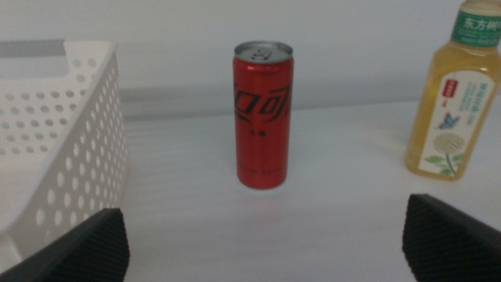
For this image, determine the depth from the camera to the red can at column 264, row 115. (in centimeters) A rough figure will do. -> 32 centimeters
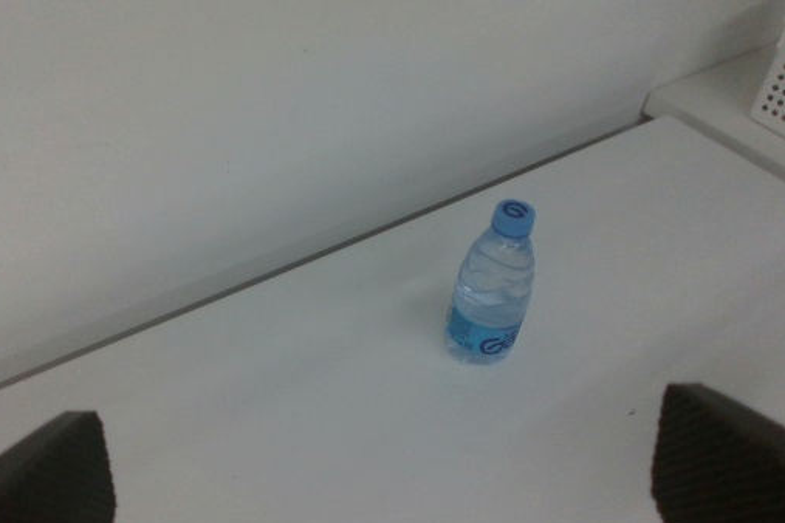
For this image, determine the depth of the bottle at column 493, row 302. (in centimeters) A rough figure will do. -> 58 centimeters
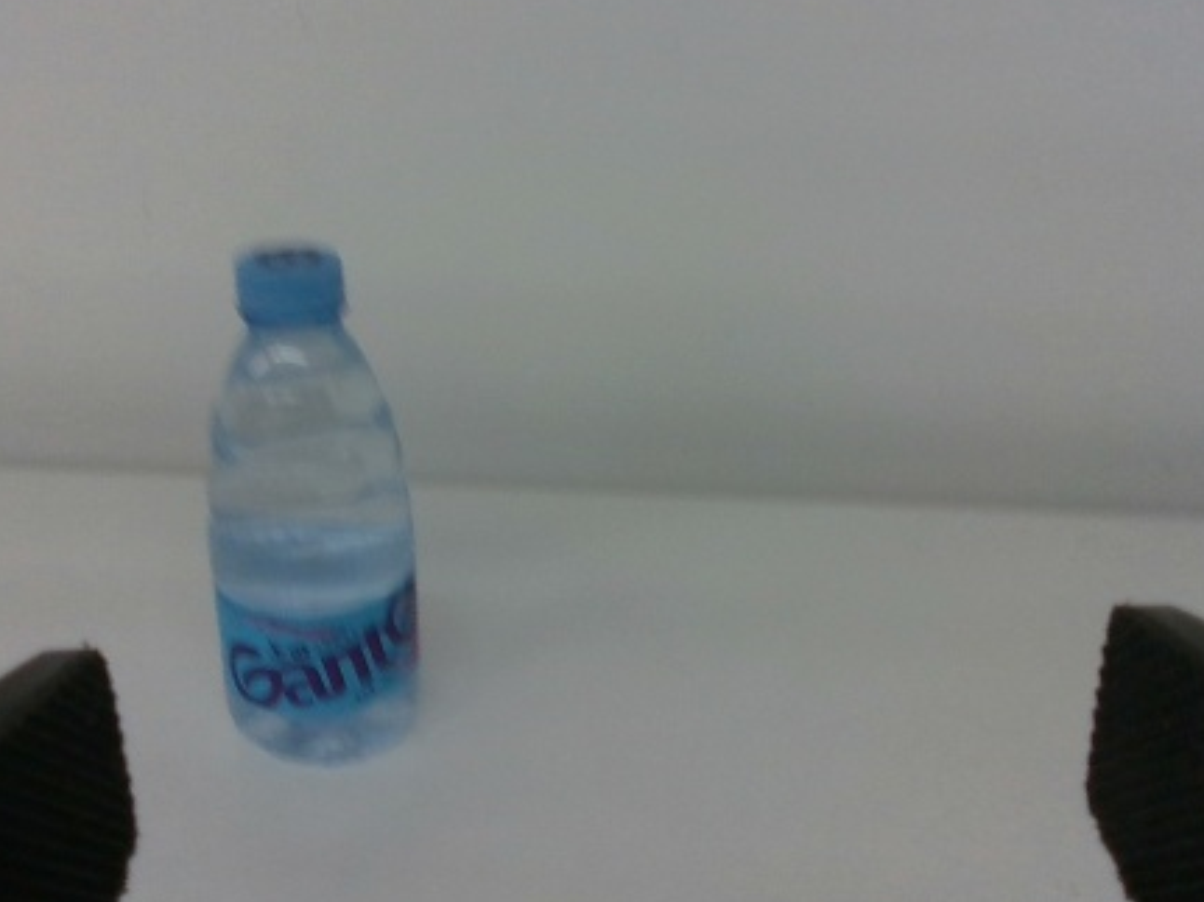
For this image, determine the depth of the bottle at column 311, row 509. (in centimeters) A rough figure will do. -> 39 centimeters
